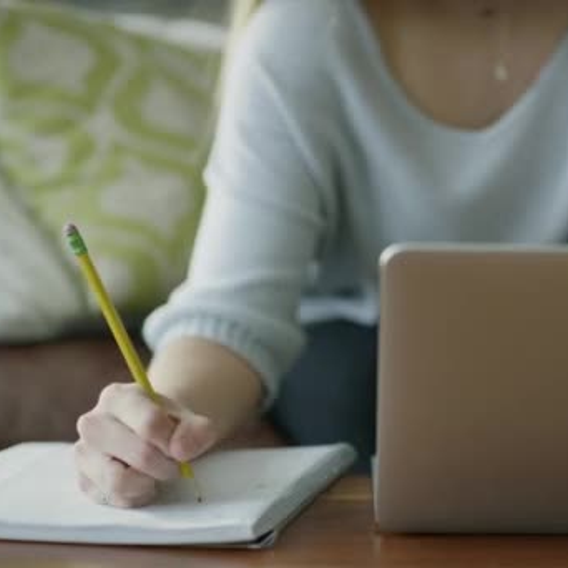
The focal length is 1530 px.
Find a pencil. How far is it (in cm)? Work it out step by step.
Position in the image: (117, 329)
Edge pixels: (67, 226), (200, 499)
Size in the image = sqrt((200 - 67)**2 + (499 - 226)**2) = 304 px
Real size ~ 16.6 cm
Distance from the camera = focal length * real size / size in the image = 1530 * 16.6 / 304 = 83.5 cm
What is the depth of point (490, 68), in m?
1.232
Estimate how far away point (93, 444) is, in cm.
86.9
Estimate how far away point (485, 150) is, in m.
1.213
